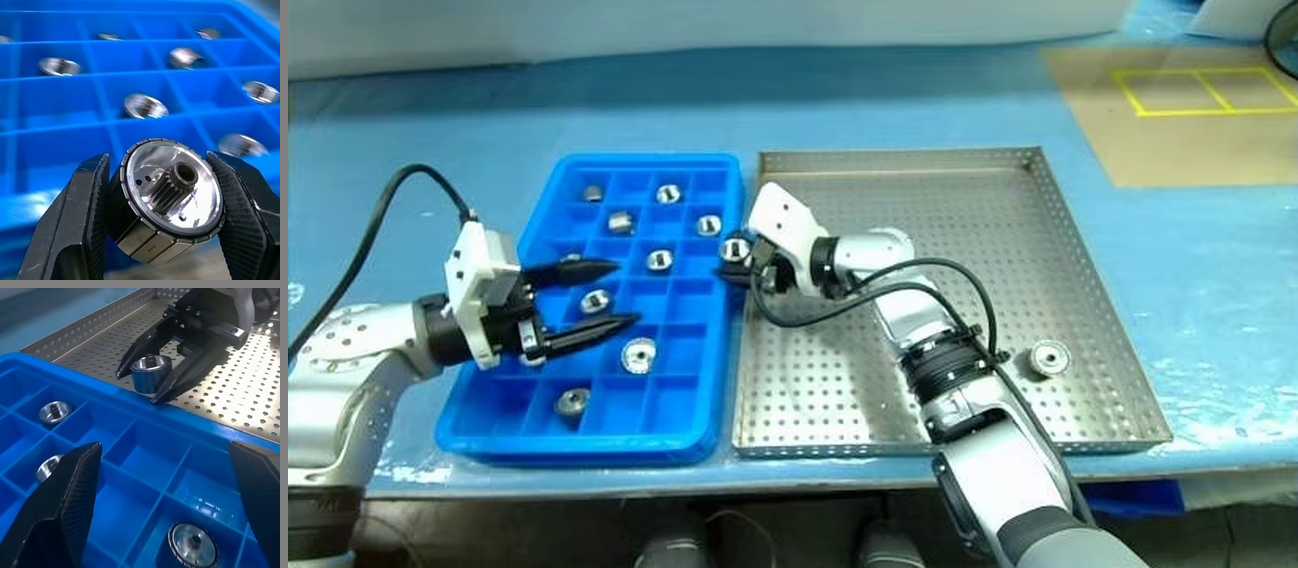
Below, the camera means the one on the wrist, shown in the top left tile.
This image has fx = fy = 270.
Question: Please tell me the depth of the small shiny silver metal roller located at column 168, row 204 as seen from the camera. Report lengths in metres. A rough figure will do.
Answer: It's 0.08 metres away.

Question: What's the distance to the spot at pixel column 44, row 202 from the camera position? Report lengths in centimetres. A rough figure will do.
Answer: It's about 10 centimetres away.

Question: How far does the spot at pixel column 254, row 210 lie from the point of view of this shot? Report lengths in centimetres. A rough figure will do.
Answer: About 7 centimetres.

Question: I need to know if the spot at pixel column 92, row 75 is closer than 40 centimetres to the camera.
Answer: yes

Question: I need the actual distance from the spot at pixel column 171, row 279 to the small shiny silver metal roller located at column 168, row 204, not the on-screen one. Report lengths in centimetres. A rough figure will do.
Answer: Roughly 8 centimetres in a straight line.

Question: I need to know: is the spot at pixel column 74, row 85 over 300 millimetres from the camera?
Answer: no

